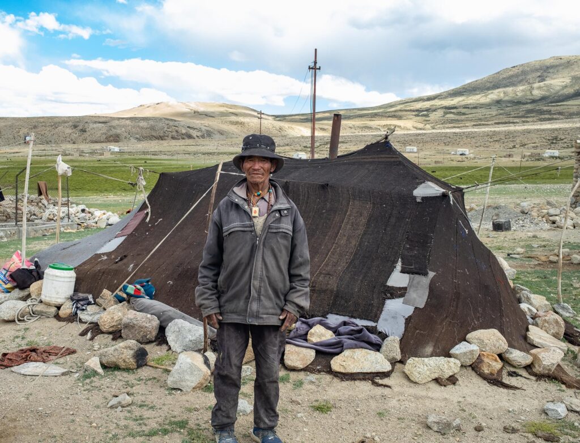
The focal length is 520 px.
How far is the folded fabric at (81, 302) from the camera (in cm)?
655.5
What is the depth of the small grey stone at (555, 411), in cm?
421.5
